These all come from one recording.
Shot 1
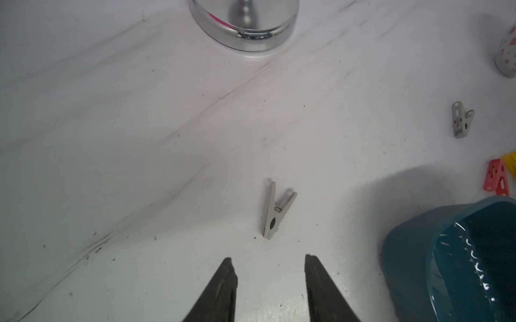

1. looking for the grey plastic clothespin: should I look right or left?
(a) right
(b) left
(a)
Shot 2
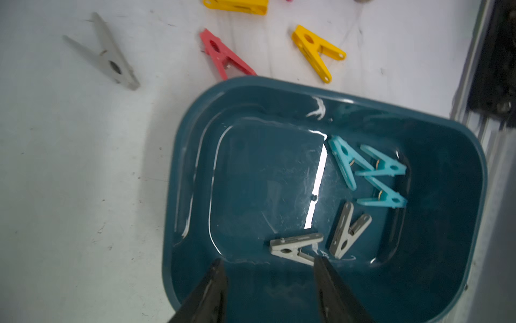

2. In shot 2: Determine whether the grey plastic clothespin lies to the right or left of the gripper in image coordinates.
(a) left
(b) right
(a)
